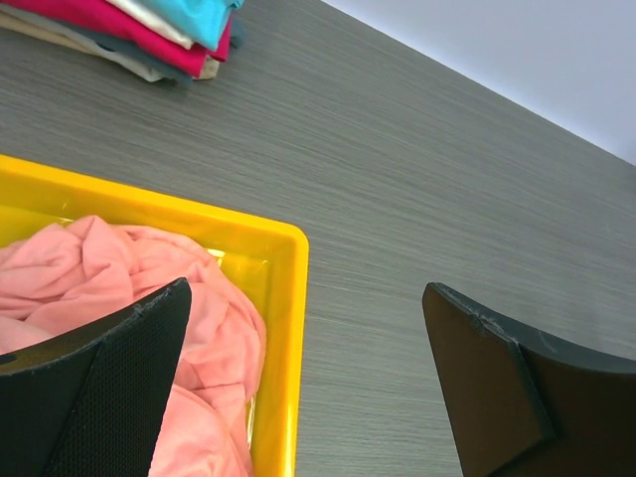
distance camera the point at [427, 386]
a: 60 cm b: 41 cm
b: 41 cm
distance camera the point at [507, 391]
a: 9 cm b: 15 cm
a: 9 cm
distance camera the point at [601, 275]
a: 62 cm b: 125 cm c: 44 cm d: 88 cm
a: 62 cm
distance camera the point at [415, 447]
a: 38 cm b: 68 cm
a: 38 cm
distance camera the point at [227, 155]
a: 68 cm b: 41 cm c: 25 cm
b: 41 cm
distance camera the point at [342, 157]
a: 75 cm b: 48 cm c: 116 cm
b: 48 cm
